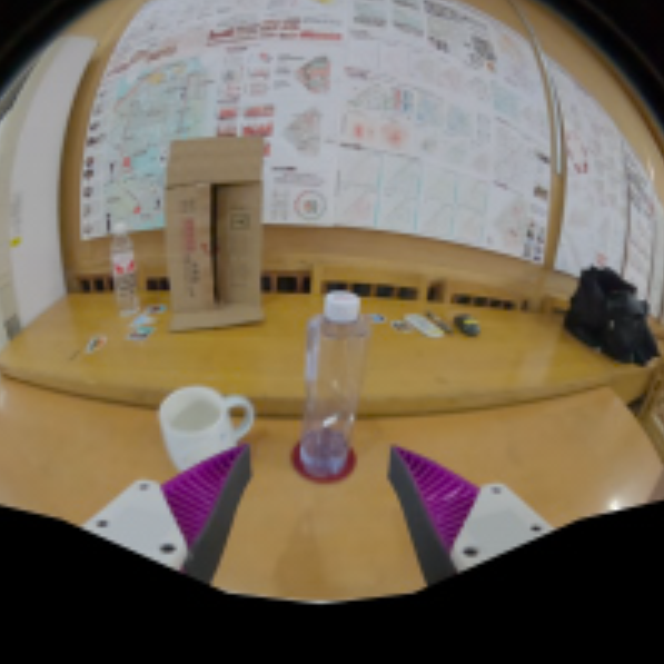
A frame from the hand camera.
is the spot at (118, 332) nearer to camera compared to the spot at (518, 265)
Yes

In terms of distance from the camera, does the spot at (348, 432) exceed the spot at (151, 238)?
No

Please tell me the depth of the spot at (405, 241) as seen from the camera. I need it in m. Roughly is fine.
0.83m

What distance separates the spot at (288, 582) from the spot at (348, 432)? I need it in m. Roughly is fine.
0.19m

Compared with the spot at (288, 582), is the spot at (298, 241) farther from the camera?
Yes

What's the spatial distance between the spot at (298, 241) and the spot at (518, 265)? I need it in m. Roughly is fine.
0.79m

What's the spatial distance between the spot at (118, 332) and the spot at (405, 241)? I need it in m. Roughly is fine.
0.81m

